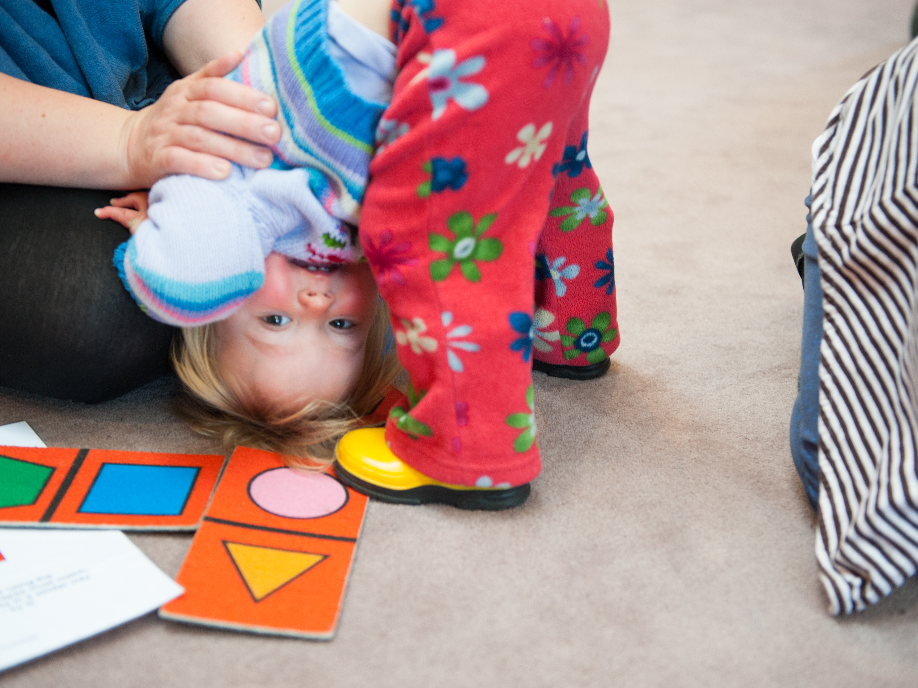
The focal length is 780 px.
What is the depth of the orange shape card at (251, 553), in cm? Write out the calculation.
Edges: (272, 452), (227, 629)
Physical size ≈ 16.6 cm
Apparent size = √((272 − 227)² + (629 − 452)²) = 183 px
Depth = focal length × physical size / apparent size = 780 × 16.6 / 183 = 70.8 cm
